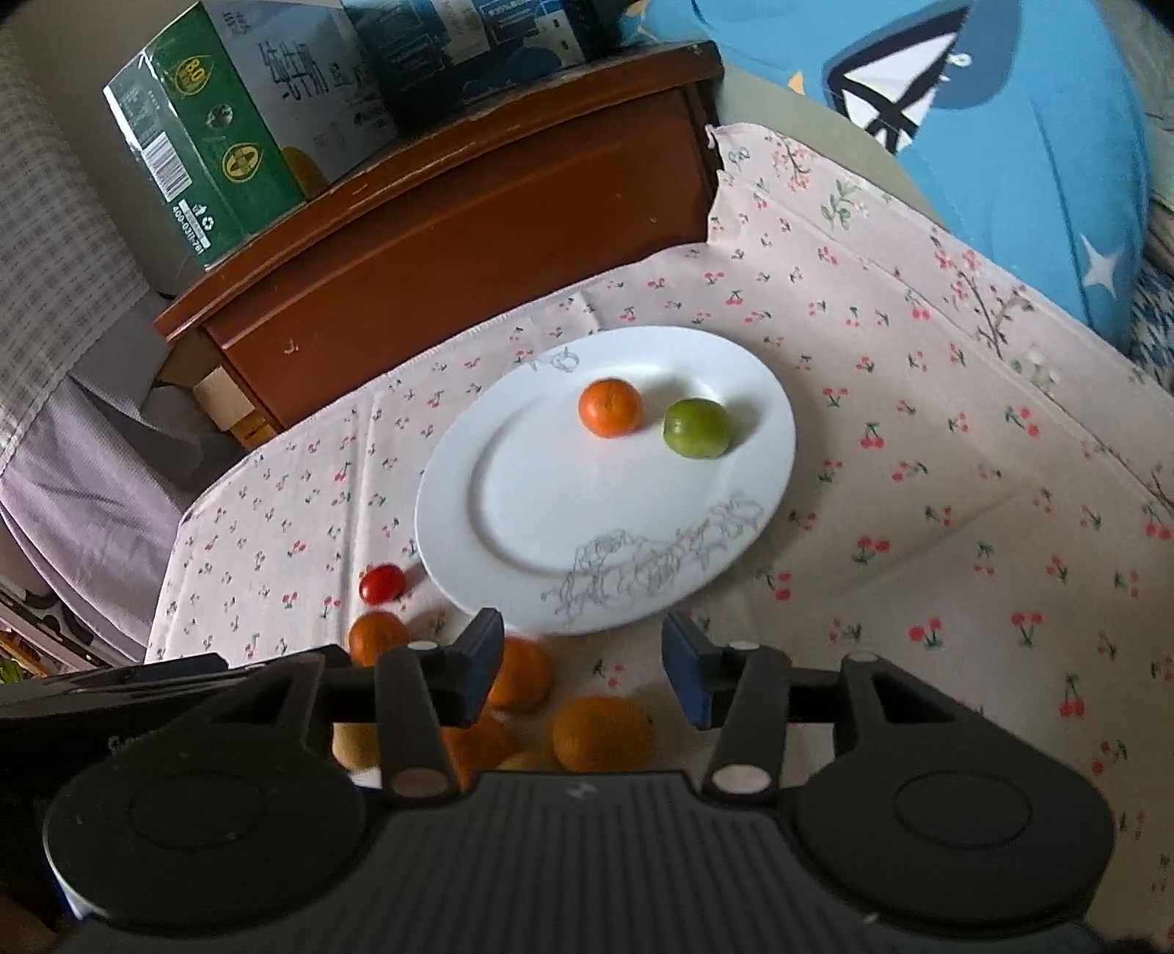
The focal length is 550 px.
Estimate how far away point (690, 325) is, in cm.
34.4
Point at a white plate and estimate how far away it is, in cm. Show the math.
Location: (513, 505)
Endpoints: (429, 576), (781, 385)
Size in pixels = √((781 - 429)² + (576 - 385)²) = 400 px
True size ≈ 20.0 cm
Depth = focal length × true size / size in pixels = 550 × 20.0 / 400 = 27.5 cm
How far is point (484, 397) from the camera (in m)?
0.345
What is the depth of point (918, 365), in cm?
24.0
